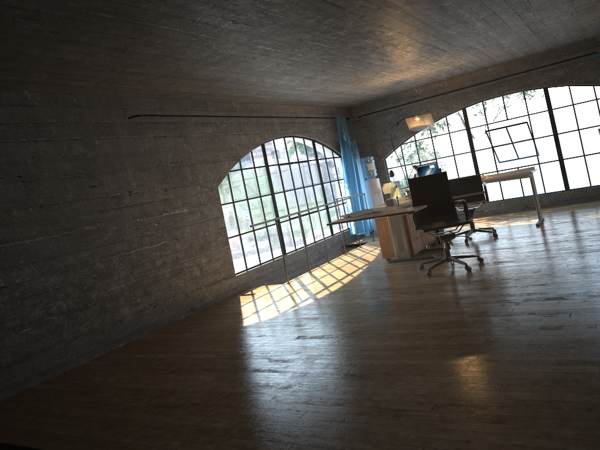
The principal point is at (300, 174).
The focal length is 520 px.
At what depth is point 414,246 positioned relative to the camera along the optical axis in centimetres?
647

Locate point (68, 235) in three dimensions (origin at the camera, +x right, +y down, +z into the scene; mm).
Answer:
(-2145, 566, 4788)

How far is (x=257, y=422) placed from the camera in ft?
8.95

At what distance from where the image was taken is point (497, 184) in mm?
21137

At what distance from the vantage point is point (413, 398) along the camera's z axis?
263cm

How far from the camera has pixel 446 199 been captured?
5.72 metres

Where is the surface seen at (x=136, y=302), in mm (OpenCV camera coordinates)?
(-1668, 1301, 5287)

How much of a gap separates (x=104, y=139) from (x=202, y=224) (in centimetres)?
160

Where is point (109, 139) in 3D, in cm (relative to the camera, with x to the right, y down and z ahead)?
(-198, -37, 538)

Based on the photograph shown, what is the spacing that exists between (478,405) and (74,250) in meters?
3.80

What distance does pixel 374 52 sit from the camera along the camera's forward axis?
5971 millimetres

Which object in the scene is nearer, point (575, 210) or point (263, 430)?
point (263, 430)

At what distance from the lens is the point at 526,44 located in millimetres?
7456

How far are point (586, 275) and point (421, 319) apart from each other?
4.75 feet

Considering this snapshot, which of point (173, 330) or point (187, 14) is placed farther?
point (173, 330)

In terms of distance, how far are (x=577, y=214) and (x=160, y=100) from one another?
587 cm

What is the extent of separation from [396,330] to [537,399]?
146 centimetres

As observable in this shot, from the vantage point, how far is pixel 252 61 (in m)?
5.26

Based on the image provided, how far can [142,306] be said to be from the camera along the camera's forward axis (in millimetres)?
5342

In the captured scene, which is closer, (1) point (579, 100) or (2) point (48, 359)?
(2) point (48, 359)

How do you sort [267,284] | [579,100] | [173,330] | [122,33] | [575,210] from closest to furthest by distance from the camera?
1. [122,33]
2. [173,330]
3. [267,284]
4. [575,210]
5. [579,100]

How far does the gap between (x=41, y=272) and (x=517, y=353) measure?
151 inches

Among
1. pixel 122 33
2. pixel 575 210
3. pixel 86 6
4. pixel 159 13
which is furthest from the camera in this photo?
pixel 575 210
